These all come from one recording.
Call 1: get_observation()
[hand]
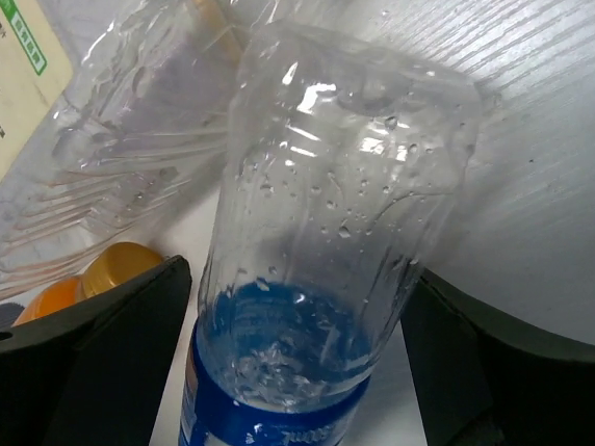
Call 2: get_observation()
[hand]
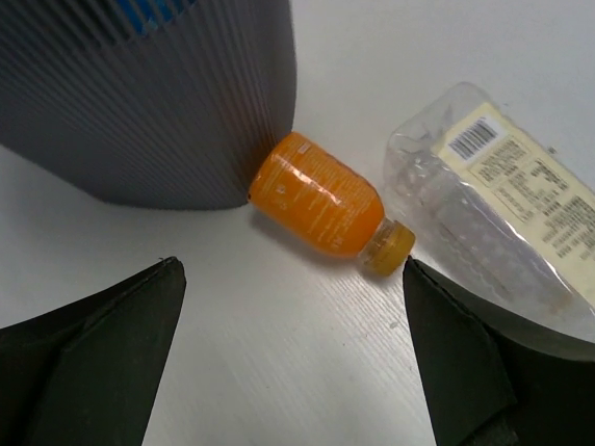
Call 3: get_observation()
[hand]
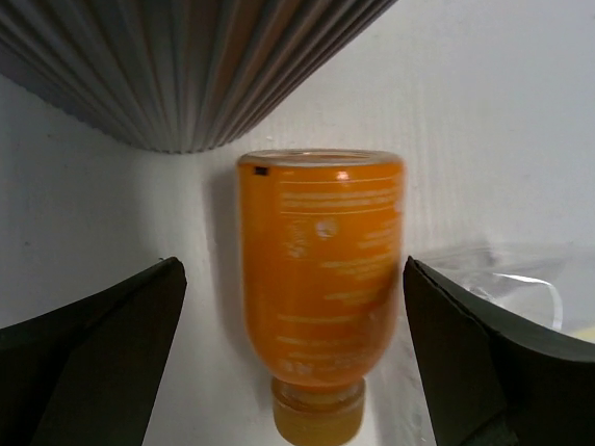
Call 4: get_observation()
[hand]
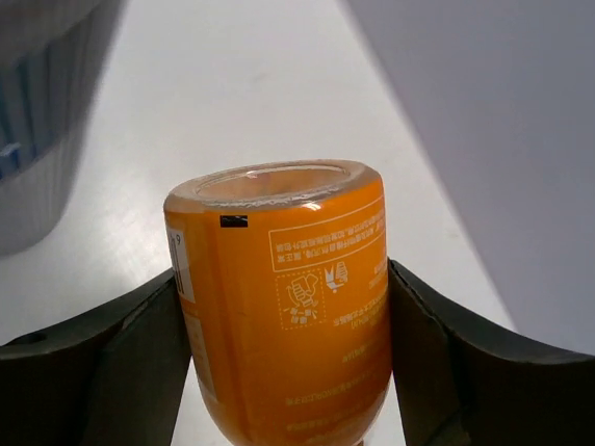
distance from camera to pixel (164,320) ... 109 millimetres
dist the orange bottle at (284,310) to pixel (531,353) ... 52 millimetres
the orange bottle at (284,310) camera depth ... 97 millimetres
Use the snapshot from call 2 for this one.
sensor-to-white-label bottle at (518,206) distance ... 234 millimetres
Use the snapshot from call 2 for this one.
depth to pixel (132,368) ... 108 millimetres
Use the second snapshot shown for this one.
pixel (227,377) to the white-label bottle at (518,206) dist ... 228 millimetres
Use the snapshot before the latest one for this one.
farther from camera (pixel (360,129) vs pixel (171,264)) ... pixel (360,129)
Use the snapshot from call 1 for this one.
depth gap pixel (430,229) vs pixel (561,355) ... 72 millimetres
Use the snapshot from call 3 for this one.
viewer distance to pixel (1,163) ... 166 millimetres
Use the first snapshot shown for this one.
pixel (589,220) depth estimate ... 113 millimetres
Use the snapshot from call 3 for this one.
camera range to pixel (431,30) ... 219 millimetres
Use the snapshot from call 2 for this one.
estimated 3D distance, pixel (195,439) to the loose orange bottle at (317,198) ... 190 millimetres
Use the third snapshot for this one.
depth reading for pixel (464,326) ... 91 millimetres
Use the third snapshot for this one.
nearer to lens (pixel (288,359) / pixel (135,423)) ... pixel (135,423)
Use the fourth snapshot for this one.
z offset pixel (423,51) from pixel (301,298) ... 352 millimetres
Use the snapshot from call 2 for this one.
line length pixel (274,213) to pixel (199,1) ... 147 millimetres
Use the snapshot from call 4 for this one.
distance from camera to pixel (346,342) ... 104 millimetres
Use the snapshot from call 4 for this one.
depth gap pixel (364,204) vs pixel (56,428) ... 35 millimetres
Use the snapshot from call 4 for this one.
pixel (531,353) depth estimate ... 65 millimetres
